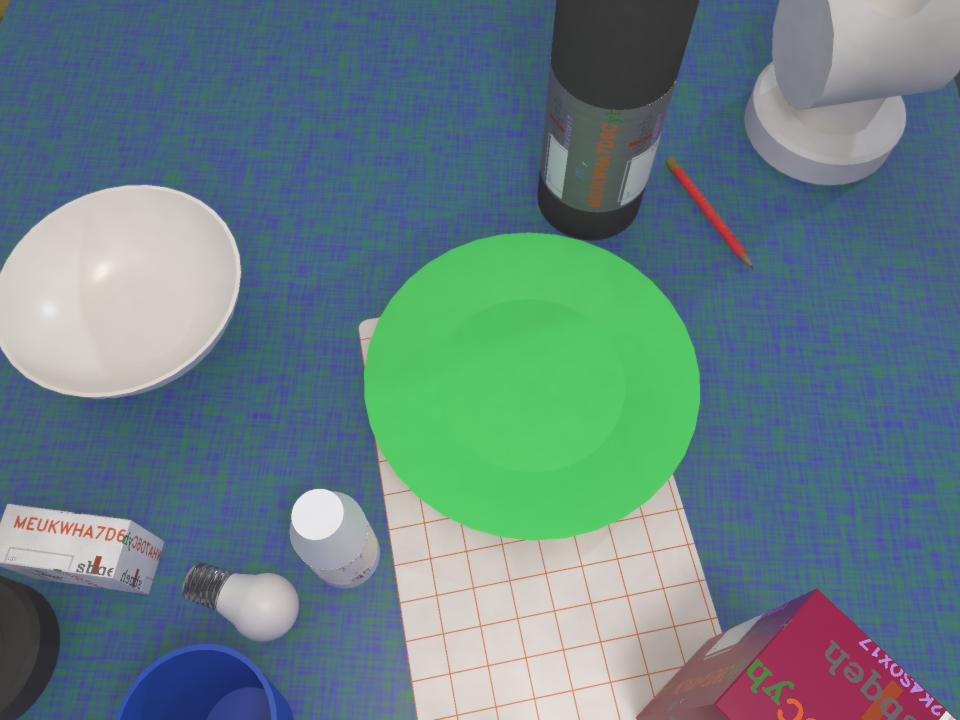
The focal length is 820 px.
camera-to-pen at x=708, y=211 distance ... 68.5 centimeters
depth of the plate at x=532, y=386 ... 62.0 centimeters
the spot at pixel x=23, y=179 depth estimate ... 71.2 centimeters
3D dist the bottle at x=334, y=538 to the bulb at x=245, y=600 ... 9.1 centimeters
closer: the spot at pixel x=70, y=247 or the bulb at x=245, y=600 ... the bulb at x=245, y=600
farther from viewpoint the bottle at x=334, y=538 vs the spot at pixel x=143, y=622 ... the spot at pixel x=143, y=622
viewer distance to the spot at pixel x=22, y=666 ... 50.9 centimeters
